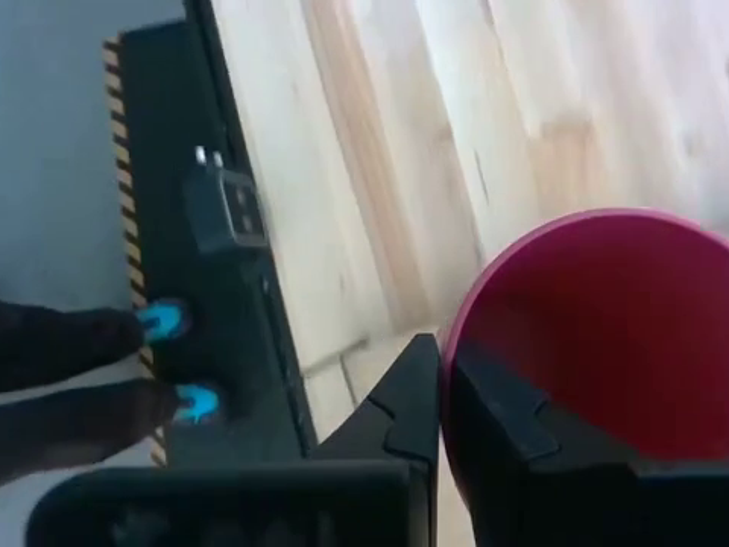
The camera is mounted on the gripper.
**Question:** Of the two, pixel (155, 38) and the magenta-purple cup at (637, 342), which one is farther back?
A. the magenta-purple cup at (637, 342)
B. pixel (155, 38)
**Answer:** B.

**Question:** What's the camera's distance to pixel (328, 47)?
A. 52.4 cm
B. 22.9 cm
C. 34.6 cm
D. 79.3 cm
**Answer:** C.

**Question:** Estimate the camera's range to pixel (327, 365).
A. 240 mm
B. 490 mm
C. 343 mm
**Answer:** C.

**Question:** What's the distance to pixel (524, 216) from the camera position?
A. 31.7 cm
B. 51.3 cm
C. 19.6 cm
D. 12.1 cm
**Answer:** A.

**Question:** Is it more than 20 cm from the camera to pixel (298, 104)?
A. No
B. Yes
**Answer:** B.

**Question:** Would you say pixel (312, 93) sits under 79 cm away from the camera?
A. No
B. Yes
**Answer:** B.

